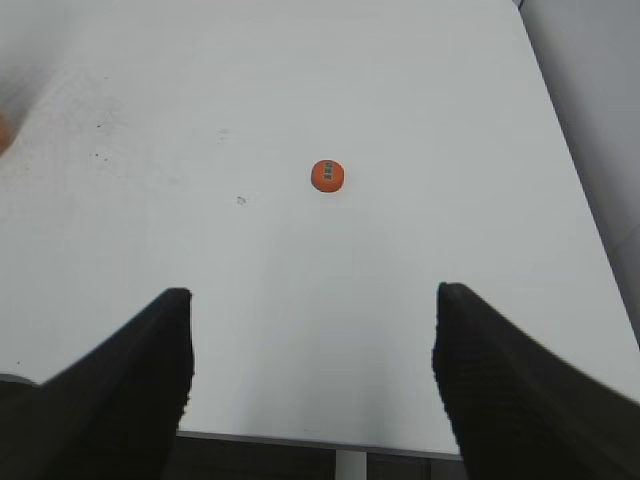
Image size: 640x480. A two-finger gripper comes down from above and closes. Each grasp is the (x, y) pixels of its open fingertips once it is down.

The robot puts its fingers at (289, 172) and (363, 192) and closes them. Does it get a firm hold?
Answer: Yes

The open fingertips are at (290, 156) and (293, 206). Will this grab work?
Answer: No

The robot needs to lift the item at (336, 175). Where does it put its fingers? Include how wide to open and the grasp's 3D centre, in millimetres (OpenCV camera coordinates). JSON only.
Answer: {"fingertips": [[305, 171], [350, 185]], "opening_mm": 42, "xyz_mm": [5, -39, 438]}

